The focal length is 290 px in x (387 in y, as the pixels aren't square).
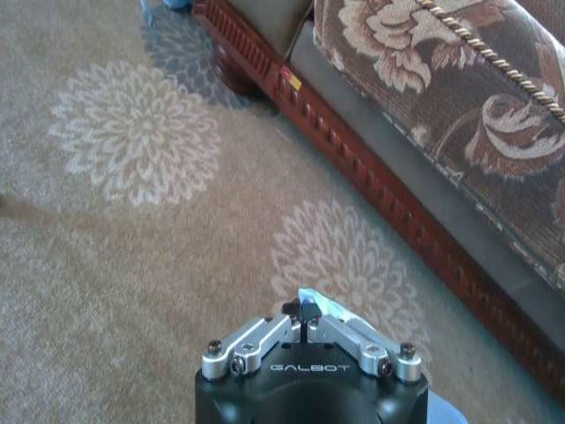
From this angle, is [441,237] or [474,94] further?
[441,237]

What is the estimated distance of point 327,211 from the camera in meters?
0.771

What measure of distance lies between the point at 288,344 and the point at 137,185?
1.652ft

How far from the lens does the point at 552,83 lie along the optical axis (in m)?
0.459

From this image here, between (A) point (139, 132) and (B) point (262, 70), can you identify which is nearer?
(A) point (139, 132)

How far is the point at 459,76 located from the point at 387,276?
0.408 metres

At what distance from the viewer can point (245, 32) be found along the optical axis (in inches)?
27.68

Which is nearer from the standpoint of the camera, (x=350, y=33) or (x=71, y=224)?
(x=71, y=224)

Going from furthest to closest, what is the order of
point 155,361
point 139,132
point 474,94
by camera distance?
point 139,132, point 474,94, point 155,361

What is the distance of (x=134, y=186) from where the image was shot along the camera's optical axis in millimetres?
544

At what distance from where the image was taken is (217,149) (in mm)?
690

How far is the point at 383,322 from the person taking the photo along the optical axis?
680 mm

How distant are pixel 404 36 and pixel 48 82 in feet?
2.213

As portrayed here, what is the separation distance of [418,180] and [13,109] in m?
0.806

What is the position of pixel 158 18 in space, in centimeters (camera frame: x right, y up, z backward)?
(-36.8, 42.2, -82.2)

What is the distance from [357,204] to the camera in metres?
0.846

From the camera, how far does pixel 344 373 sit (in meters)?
0.118

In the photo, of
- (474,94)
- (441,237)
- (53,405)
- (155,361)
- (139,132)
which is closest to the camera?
(53,405)

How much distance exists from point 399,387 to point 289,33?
66.2 centimetres

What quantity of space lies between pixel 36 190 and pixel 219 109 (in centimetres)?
41.5

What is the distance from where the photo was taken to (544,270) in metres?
0.531

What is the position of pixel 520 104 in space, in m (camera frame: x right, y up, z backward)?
(0.383, 0.135, -0.469)

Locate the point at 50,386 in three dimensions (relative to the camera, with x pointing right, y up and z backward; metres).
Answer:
(-0.299, -0.163, -0.363)
